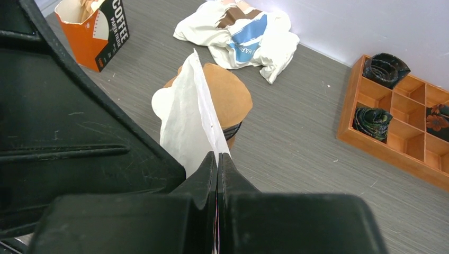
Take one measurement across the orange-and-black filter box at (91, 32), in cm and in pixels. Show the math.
True span ≈ 13.6 cm
Endpoints: (67, 38), (127, 25)
Span in the image = √((127 - 67)² + (38 - 25)²) = 61 px
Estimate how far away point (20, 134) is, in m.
0.077
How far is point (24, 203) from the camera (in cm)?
7.9
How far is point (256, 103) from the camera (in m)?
0.536
